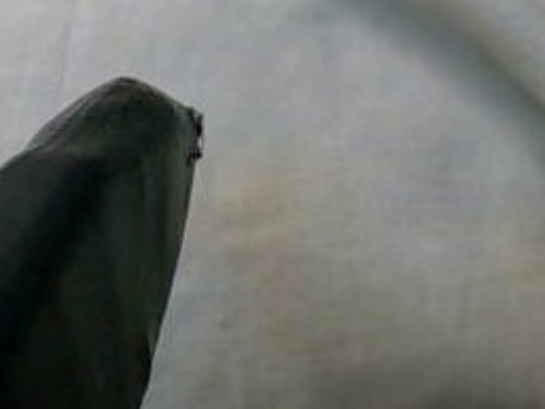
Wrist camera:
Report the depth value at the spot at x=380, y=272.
13 centimeters
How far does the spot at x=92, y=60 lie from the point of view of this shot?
15 centimeters
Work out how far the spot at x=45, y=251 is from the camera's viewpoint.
7 centimeters
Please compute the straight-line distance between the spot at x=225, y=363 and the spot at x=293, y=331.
1 centimeter
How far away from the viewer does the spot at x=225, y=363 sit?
14 centimeters
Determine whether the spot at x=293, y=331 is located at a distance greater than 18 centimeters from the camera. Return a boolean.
false
